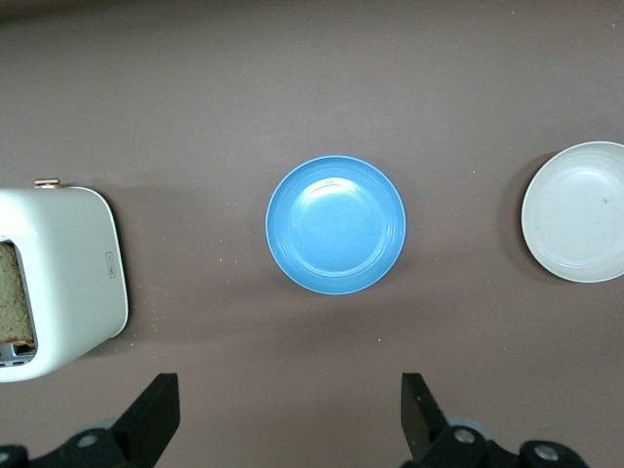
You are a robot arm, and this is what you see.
Estimate the camera's range to point (580, 30). Measure in millimeters. A rough figure will do.
521 mm
Find the depth of point (107, 406). Measure in millimeters. A rough figure will do.
604 mm
How much distance separates the camera from point (372, 93), in millimeters? A rough figure will do.
539 mm
Less than 1000 mm between the lens and point (94, 101)?
Yes
Checking: how far is point (88, 23) from my camera right now, in millimeters? A rough figure will do.
541 mm
Depth of point (296, 417) from the viewer, in millimeters? A rough figure will do.
597 mm
What's the range from the camera to point (39, 424), in millimeters? A rough figure will do.
611 mm
